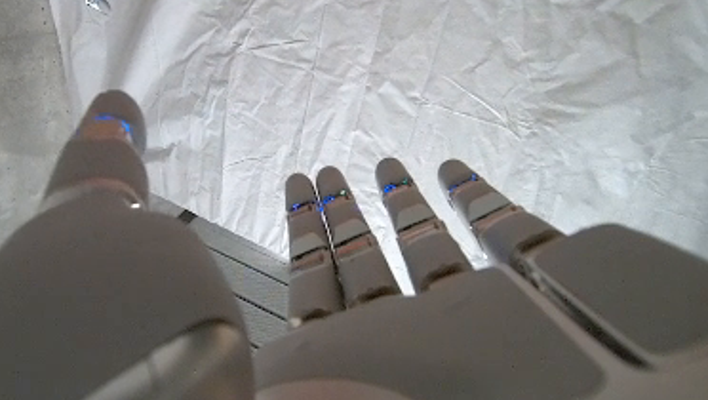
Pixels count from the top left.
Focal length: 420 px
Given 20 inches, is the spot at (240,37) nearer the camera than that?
no
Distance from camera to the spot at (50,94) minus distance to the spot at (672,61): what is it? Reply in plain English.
by 14 inches
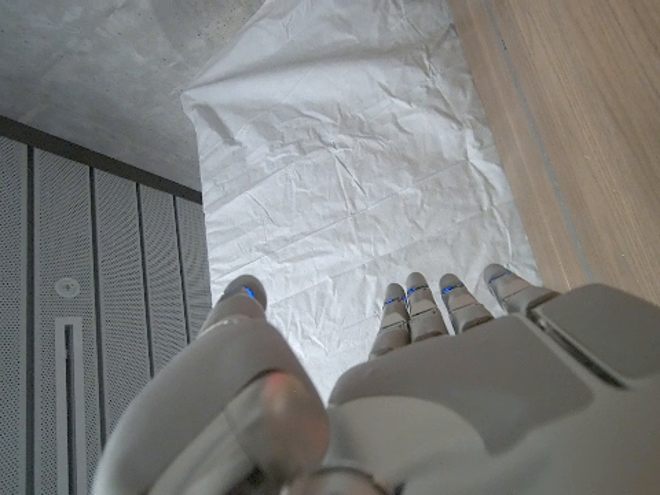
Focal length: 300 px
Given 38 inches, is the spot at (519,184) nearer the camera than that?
yes
